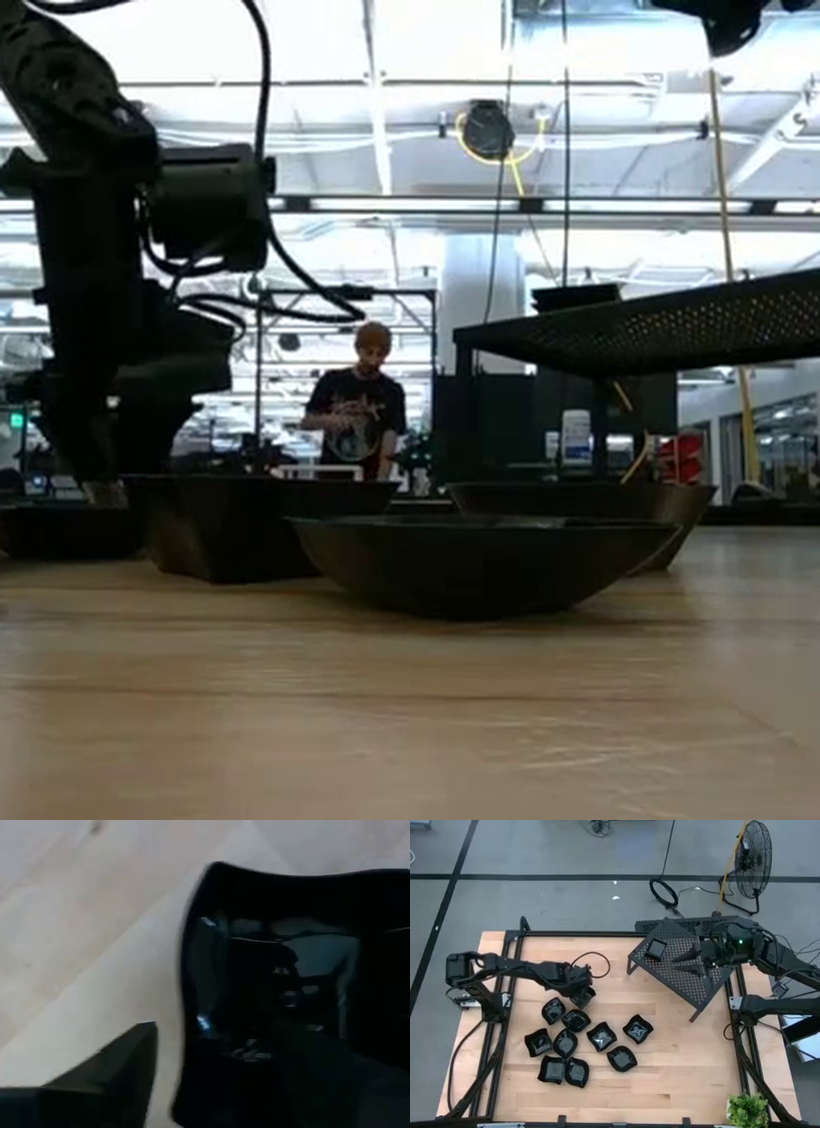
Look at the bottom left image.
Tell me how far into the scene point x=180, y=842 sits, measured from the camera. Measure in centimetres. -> It's about 11.1 centimetres away.
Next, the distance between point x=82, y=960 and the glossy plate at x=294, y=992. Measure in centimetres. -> The distance is about 8.7 centimetres.
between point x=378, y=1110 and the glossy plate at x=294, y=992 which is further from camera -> The glossy plate at x=294, y=992 lies farther out.
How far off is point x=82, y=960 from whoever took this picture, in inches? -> I'd say 4.6 inches.
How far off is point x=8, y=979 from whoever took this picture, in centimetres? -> 11.7 centimetres from the camera.
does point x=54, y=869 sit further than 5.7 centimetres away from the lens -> Yes
